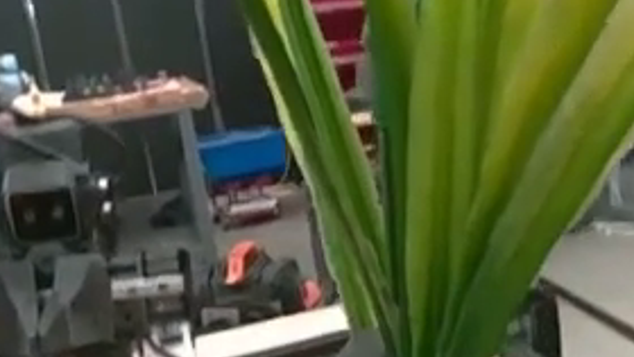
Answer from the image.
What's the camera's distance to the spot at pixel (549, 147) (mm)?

approximately 76 millimetres

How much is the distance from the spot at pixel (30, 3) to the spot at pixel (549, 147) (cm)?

approximately 480.8 centimetres

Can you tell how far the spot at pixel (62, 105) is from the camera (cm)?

approximately 314.4 centimetres

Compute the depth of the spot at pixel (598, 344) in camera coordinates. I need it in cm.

approximately 251.4 centimetres

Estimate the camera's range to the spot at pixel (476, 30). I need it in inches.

approximately 3.0 inches

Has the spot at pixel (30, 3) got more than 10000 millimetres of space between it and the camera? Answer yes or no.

no

